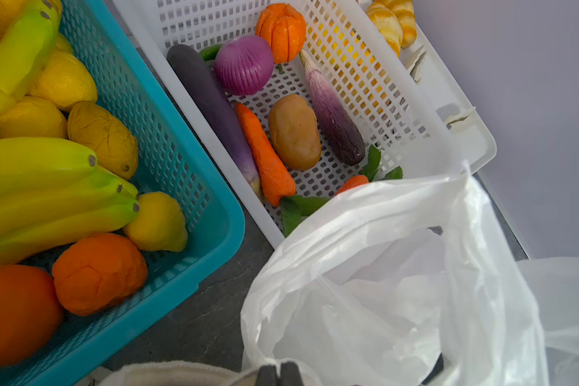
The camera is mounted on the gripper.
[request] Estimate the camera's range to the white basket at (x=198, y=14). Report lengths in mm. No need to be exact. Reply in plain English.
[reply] Around 333 millimeters.
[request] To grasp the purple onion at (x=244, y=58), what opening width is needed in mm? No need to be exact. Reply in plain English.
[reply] 72 millimeters, roughly.
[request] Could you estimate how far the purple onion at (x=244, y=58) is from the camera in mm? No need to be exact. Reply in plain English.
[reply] The camera is 324 millimeters from the purple onion at (x=244, y=58).
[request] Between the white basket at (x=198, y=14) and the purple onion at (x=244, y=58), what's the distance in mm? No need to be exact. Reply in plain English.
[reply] About 80 millimeters, straight-line.
